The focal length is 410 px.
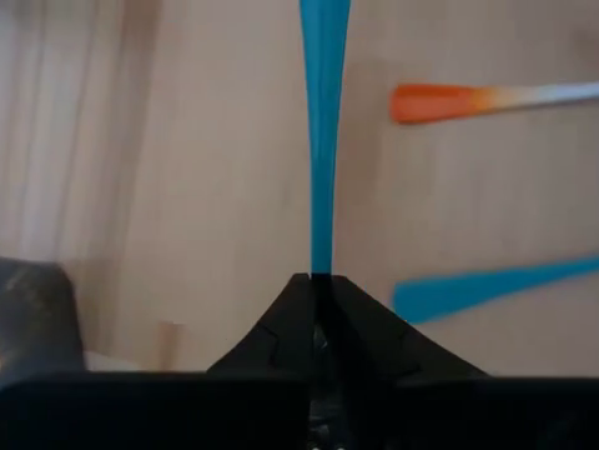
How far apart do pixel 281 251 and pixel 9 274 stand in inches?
5.57

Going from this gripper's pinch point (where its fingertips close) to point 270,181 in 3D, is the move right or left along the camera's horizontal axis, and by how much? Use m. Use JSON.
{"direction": "left", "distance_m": 0.022}

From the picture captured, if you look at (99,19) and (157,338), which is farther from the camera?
(99,19)

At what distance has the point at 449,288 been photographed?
168mm

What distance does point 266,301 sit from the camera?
19.4cm

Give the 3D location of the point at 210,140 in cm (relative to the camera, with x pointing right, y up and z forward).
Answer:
(-4.7, 4.4, 21.0)

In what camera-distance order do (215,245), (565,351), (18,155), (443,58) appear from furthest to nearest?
(18,155)
(215,245)
(443,58)
(565,351)

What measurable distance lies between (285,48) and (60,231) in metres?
0.17

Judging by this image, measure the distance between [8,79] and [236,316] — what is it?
0.739 ft

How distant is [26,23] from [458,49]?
0.27 m

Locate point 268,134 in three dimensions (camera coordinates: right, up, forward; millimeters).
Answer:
(-15, 45, 201)

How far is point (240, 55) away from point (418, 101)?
9.5cm

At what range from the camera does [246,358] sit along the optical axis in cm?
6.3

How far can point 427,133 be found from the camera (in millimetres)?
177

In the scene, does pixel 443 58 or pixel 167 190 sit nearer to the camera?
pixel 443 58

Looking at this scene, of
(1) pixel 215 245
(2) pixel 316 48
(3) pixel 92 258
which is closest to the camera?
(2) pixel 316 48

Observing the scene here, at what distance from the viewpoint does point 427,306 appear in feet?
0.56

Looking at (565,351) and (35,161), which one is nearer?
(565,351)

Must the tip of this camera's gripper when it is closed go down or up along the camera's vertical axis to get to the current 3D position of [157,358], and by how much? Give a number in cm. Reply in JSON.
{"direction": "down", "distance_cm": 5.0}

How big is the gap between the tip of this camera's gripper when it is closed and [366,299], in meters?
0.02

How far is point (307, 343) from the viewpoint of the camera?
0.07 metres

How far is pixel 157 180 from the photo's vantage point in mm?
219

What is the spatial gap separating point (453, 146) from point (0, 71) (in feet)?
0.95

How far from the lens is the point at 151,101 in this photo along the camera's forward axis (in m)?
0.22

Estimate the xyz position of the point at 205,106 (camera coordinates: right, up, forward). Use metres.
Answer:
(-0.050, 0.062, 0.213)

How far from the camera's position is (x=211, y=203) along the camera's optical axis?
20.7cm

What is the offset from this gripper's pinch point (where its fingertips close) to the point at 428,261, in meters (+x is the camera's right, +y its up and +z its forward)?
(0.047, 0.005, 0.063)
